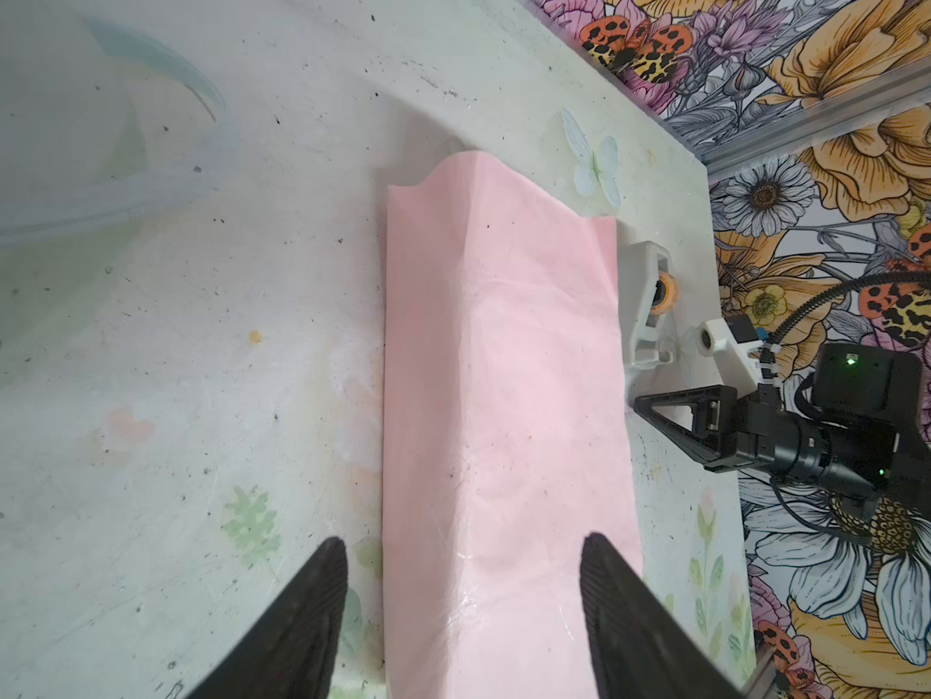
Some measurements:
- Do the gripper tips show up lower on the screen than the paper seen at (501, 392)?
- Yes.
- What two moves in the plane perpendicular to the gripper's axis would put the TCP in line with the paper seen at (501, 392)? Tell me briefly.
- The gripper should go 0.7 in right and 0.8 in down.
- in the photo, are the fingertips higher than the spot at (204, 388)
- No.
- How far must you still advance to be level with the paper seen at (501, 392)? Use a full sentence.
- Along the gripper's pointing direction, the paper lies ahead of the fingertips by 3.8 in.
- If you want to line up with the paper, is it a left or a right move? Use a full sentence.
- Relative to the end effector, the paper falls on the right.
